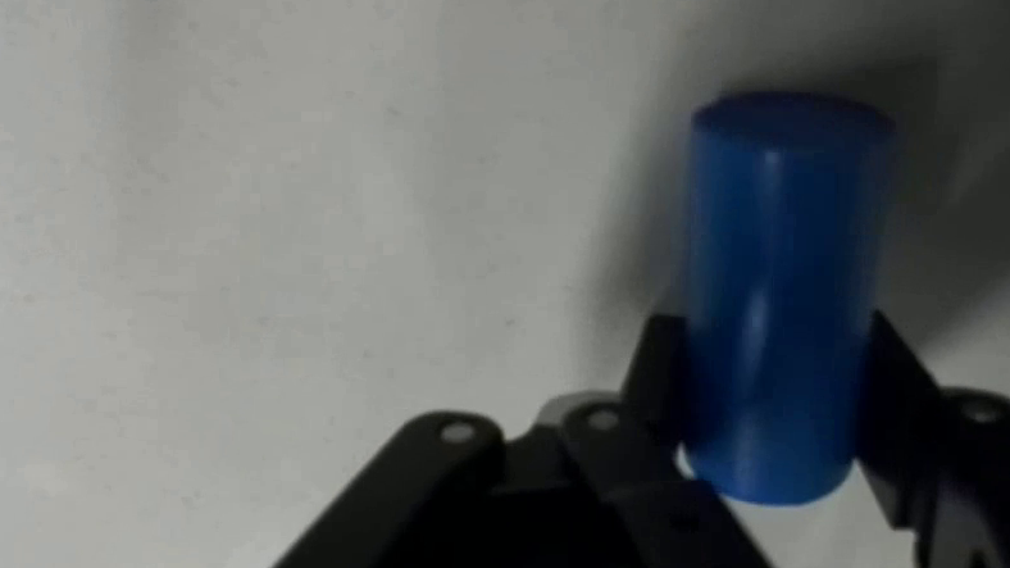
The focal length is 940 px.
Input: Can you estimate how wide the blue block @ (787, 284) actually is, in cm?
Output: 2.9 centimetres
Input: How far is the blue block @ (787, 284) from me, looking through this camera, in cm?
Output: 13.7 centimetres
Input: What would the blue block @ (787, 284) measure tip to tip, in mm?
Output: 65 millimetres
